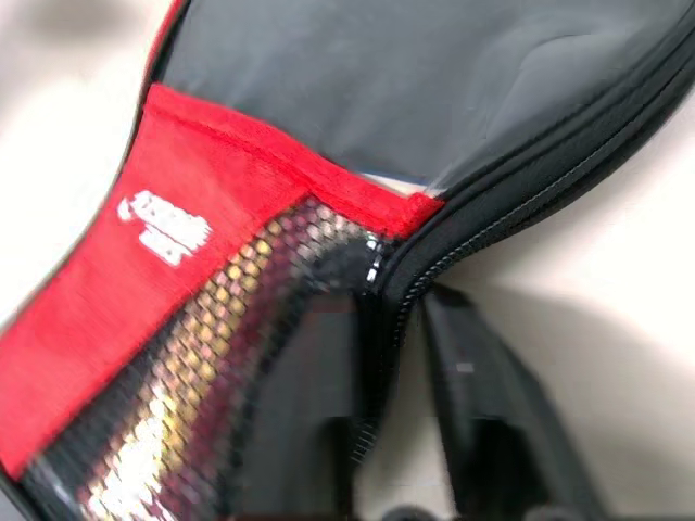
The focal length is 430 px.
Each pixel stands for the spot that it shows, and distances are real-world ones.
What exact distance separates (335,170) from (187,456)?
7.5 centimetres

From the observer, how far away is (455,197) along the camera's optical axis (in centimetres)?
8.6

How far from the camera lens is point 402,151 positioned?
0.10 metres

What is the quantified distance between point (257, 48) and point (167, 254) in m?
0.07

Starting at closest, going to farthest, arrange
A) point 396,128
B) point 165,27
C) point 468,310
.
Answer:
point 468,310
point 396,128
point 165,27

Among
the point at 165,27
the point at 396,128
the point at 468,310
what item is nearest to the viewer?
the point at 468,310

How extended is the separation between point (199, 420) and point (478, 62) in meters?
0.11

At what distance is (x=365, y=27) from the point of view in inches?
4.77

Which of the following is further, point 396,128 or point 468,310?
point 396,128

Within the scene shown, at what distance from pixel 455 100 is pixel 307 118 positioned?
4.2 centimetres

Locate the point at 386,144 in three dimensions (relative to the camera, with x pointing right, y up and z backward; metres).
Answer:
(0.012, 0.029, -0.108)

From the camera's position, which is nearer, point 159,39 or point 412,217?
point 412,217

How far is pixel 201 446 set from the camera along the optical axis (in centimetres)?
9.6

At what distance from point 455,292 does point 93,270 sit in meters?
0.11

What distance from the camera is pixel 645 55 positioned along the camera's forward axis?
0.08 metres

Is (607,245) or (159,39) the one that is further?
(159,39)

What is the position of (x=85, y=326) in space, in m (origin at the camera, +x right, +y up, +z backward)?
(-0.076, -0.020, -0.127)

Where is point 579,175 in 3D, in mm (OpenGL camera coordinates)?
(46, 16, -81)

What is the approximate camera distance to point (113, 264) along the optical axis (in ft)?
0.43

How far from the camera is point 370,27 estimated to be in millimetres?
120

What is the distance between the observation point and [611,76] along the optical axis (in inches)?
3.28

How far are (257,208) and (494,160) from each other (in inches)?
2.31

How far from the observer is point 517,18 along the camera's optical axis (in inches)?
4.17
